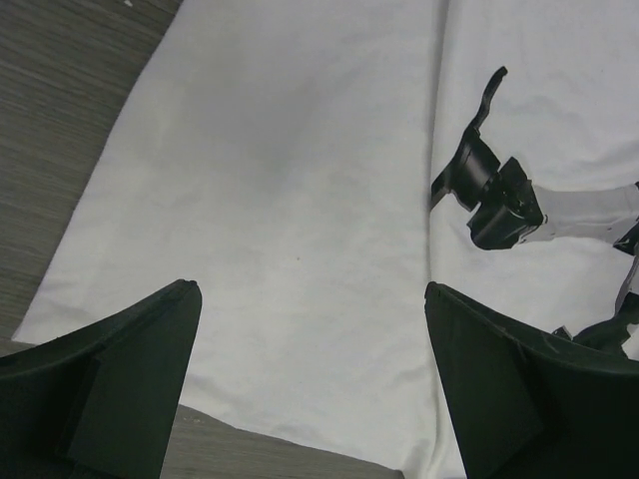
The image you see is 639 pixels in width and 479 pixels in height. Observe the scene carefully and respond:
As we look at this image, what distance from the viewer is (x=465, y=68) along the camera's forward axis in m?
0.23

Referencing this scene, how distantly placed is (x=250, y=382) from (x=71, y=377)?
0.22 metres

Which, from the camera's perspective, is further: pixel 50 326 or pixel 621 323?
pixel 621 323

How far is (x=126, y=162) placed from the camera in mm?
203

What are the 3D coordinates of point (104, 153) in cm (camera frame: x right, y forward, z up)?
(-11.1, 19.9, 4.5)

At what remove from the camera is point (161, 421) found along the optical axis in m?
0.11

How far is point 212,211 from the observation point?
223 millimetres

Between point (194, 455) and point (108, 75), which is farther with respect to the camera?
point (194, 455)

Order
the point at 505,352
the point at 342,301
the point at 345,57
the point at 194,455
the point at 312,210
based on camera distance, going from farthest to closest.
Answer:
the point at 194,455
the point at 342,301
the point at 312,210
the point at 345,57
the point at 505,352

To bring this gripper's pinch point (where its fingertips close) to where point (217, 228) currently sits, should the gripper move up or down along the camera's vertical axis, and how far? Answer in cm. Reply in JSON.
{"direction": "up", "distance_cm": 2.6}

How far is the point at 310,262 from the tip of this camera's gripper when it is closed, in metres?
0.10

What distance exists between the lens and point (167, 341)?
11.6 cm

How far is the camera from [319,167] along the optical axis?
22.8cm

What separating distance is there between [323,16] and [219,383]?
0.773 ft

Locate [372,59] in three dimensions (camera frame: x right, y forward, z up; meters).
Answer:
(0.029, 0.212, 0.099)

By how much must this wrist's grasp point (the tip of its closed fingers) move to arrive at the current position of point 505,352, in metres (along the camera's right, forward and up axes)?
(0.045, -0.063, -0.007)

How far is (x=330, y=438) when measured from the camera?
31.5cm

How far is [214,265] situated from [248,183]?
5.5 centimetres

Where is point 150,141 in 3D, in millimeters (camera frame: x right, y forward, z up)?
(-88, 202, 52)

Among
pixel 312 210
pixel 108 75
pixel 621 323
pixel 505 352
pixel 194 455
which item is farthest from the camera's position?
pixel 621 323

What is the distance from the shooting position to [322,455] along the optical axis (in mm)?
320

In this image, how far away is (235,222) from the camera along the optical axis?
22.9cm

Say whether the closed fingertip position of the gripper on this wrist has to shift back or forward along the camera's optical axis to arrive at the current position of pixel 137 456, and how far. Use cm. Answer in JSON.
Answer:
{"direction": "back", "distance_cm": 5.2}

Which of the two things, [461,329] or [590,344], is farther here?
[590,344]

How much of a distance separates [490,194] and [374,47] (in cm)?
12.1

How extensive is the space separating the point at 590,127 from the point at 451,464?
30.7 cm

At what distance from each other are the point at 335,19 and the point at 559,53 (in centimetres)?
14.3
